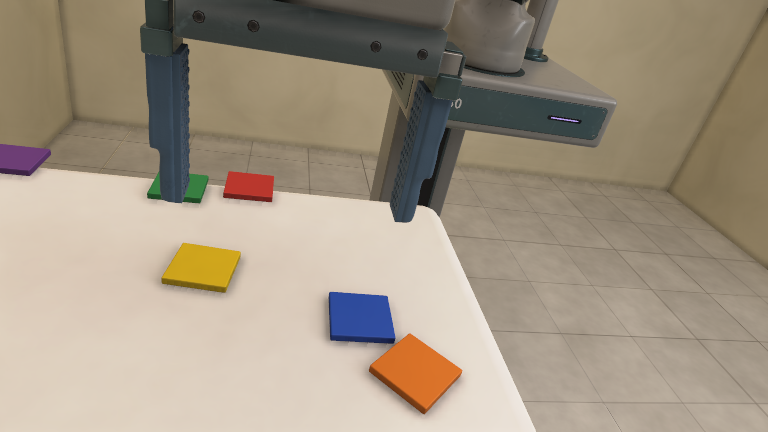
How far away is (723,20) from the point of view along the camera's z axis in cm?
272.6

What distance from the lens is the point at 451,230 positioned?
2297 millimetres

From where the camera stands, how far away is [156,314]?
319 mm

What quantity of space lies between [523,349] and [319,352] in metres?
1.52

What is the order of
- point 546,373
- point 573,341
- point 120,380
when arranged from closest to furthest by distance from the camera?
point 120,380 < point 546,373 < point 573,341

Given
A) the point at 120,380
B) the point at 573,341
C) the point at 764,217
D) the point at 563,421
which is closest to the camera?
the point at 120,380

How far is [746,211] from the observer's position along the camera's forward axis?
8.980ft

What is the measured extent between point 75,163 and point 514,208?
2095mm

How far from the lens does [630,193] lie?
10.303 ft

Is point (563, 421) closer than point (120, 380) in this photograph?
No

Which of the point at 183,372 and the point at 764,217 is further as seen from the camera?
the point at 764,217

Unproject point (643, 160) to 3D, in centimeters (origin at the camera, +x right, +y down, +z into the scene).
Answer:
(164.6, -35.2, 314.3)

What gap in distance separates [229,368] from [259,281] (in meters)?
0.08

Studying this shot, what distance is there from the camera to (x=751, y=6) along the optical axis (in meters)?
2.71

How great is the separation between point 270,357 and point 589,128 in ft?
2.33

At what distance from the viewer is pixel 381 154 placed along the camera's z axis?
3.879 ft

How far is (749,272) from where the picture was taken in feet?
8.29

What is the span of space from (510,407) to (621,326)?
184.4cm

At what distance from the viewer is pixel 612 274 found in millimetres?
2243

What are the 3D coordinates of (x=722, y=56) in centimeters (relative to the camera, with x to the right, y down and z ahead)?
(194.1, -91.4, 284.0)

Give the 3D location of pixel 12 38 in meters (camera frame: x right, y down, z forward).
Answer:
(-1.407, -0.672, 1.876)

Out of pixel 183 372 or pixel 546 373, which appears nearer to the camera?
pixel 183 372

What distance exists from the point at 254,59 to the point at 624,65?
2.02 m
